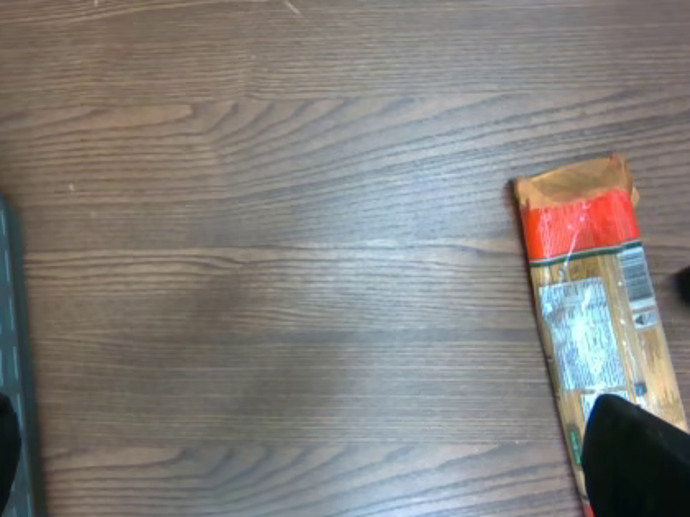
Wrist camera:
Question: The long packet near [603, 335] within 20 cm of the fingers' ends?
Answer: Nope.

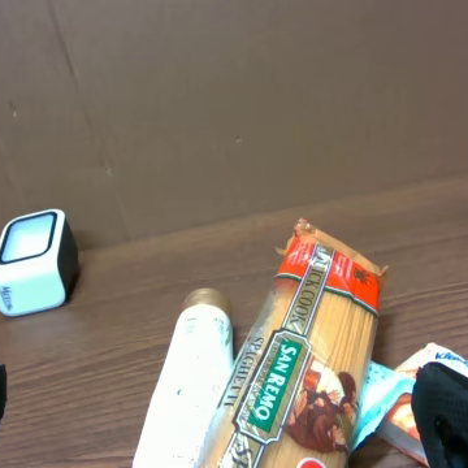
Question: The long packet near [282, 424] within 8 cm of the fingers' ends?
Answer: Nope.

